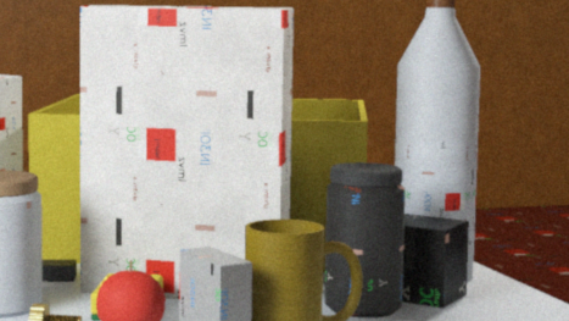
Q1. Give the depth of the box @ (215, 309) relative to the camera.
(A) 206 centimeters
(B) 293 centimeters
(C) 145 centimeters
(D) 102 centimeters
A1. (D) 102 centimeters

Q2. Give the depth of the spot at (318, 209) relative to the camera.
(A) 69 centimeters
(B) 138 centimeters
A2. (B) 138 centimeters

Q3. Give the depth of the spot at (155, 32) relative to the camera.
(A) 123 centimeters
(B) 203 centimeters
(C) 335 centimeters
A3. (A) 123 centimeters

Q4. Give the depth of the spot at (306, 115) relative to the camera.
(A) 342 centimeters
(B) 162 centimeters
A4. (B) 162 centimeters

